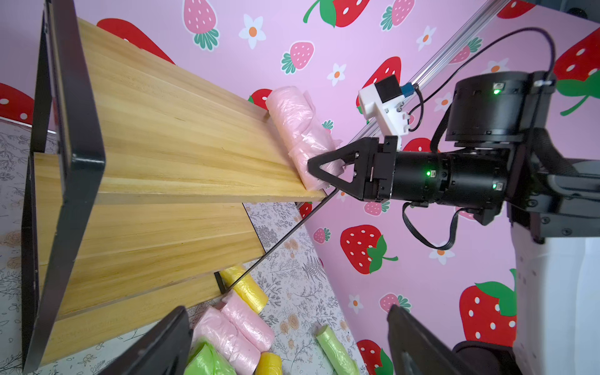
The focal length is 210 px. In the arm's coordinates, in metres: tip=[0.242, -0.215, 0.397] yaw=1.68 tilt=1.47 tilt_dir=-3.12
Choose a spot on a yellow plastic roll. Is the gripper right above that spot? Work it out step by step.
Yellow plastic roll: pixel (247, 288)
Spot straight below the gripper: (239, 351)
Error right in the image ≈ 0.138 m
Error up in the image ≈ 0.243 m
Image right, in the arm's axes = (cos(yaw), sin(yaw)) = (cos(1.68), sin(1.68)) = (-0.109, 0.994)
Image up, in the arm's axes = (-sin(yaw), cos(yaw)) = (-0.994, -0.109)
Move = error right × image right + error up × image up = 0.138 × (-0.109, 0.994) + 0.243 × (-0.994, -0.109) = (-0.257, 0.111) m
Goal = tip + move = (0.242, -0.215) + (-0.257, 0.111) = (-0.015, -0.104) m
Length of the move = √((-0.257)² + 0.111²) = 0.280 m
Lined up (within 0.02 m)? 0.280 ≥ 0.02, so no
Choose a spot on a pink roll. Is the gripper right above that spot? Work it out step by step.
Pink roll: pixel (236, 310)
Spot straight below the gripper: (239, 351)
Error right in the image ≈ 0.126 m
Error up in the image ≈ 0.192 m
Image right, in the arm's axes = (cos(yaw), sin(yaw)) = (cos(1.68), sin(1.68)) = (-0.109, 0.994)
Image up, in the arm's axes = (-sin(yaw), cos(yaw)) = (-0.994, -0.109)
Move = error right × image right + error up × image up = 0.126 × (-0.109, 0.994) + 0.192 × (-0.994, -0.109) = (-0.205, 0.104) m
Goal = tip + move = (0.242, -0.215) + (-0.205, 0.104) = (0.037, -0.111) m
Length of the move = √((-0.205)² + 0.104²) = 0.230 m
Lined up (within 0.02 m)? 0.230 ≥ 0.02, so no
